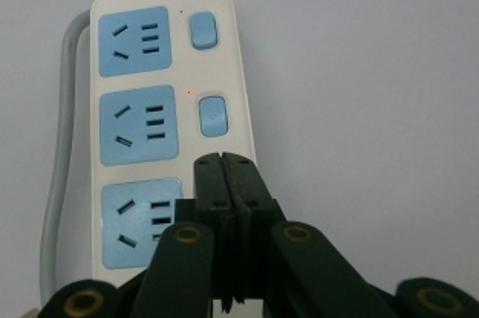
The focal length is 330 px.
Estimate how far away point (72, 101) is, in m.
0.17
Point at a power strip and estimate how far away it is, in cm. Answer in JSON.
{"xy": [170, 116], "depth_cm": 14.4}
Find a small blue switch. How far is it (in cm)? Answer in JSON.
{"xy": [202, 20], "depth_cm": 15.4}
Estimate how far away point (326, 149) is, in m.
0.16
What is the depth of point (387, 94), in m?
0.17
